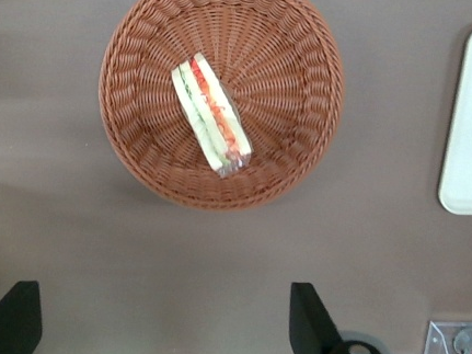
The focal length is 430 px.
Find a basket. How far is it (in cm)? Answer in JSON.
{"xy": [266, 42], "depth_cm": 53.2}
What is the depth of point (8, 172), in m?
0.597
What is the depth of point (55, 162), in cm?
59.3
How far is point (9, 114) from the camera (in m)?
0.574
